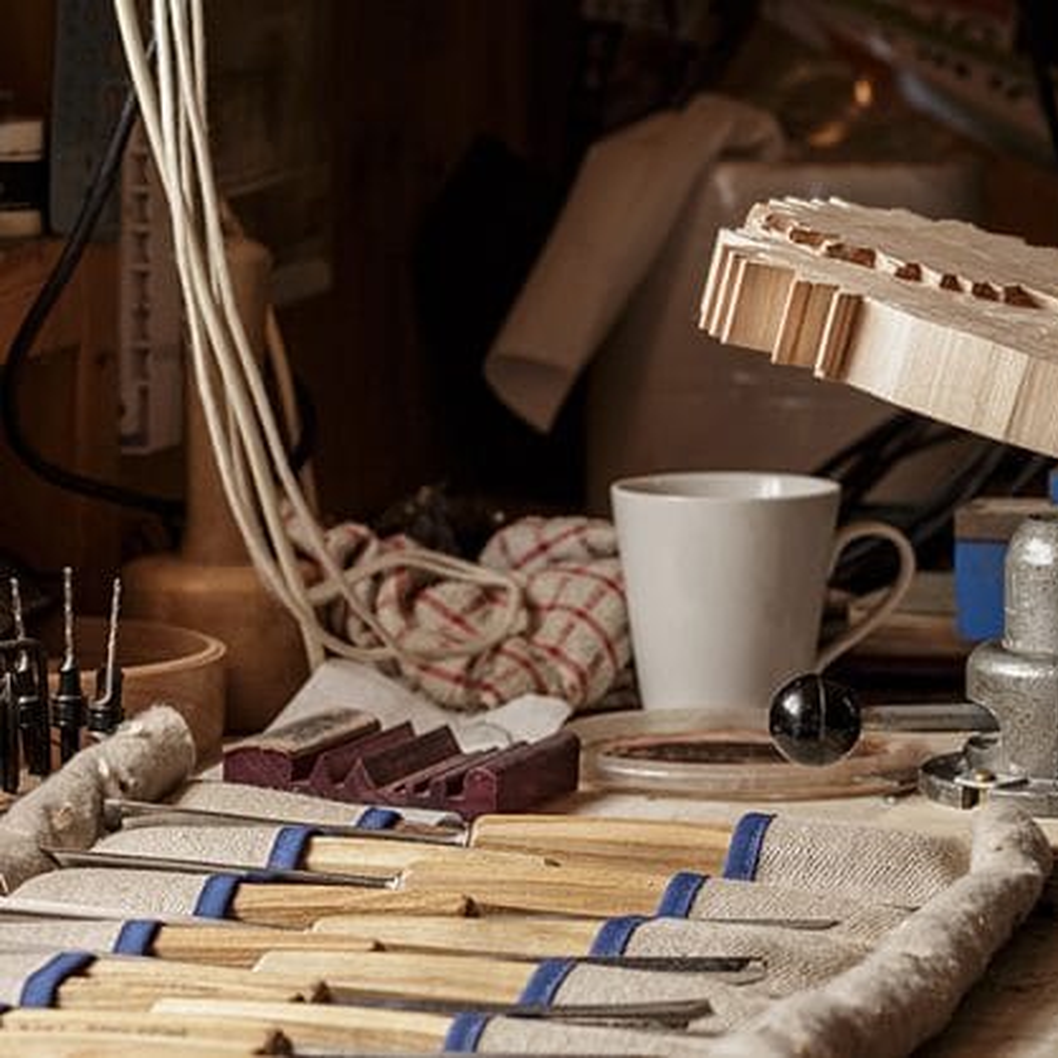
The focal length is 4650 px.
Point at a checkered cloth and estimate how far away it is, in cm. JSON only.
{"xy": [464, 611], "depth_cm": 216.7}
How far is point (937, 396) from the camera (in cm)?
173.8
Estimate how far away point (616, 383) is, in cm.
284.4
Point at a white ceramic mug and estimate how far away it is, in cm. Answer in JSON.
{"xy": [735, 583], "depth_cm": 210.6}
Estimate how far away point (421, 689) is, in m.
2.136
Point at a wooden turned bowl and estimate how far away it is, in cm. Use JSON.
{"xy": [158, 672], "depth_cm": 200.4}
